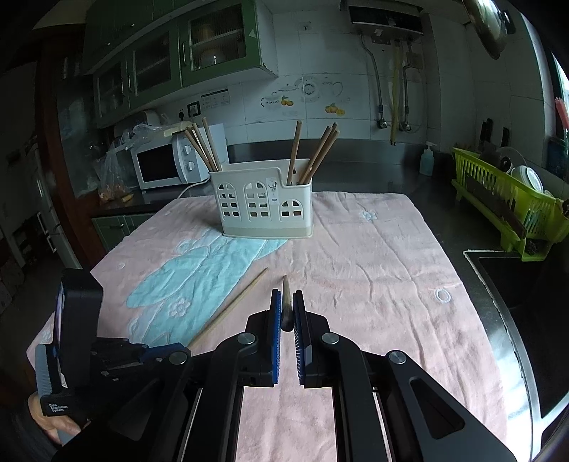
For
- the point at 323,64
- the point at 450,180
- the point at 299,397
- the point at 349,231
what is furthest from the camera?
the point at 323,64

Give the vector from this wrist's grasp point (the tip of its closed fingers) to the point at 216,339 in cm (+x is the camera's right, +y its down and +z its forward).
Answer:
(-8.7, 8.8, 12.1)

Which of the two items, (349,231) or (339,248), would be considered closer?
(339,248)

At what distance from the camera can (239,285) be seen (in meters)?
0.335

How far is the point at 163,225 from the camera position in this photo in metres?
0.550

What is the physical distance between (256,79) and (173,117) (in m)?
0.577

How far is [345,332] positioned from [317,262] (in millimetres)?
142

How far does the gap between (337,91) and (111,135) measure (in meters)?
1.432

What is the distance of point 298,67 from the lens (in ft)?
2.775

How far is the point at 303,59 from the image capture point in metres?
0.818

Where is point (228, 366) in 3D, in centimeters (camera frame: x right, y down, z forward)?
(-1.8, 4.2, 6.3)

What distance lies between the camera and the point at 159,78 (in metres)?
0.694

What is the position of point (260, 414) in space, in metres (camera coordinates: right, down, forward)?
(-0.023, 0.172, 0.168)

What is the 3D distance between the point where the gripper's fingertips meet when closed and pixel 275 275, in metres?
0.218

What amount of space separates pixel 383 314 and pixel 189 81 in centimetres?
104.6

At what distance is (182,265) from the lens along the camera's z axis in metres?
0.384

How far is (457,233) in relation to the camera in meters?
0.427

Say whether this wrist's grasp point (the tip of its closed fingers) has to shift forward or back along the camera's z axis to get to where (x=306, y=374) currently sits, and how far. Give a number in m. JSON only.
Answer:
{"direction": "back", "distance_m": 0.064}

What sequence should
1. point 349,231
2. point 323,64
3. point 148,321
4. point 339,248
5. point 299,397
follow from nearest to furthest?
point 299,397
point 148,321
point 339,248
point 349,231
point 323,64

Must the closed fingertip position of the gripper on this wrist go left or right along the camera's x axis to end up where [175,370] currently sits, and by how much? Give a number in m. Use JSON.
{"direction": "left", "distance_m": 0.038}

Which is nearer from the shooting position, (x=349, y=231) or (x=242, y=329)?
(x=242, y=329)

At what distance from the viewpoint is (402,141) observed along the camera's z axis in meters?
0.937

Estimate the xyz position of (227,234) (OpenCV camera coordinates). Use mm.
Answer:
(-122, -17, 468)

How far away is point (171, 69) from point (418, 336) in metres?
1.200

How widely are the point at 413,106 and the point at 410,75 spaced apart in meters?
0.171

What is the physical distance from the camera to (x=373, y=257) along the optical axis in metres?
0.358

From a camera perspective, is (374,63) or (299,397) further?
(374,63)
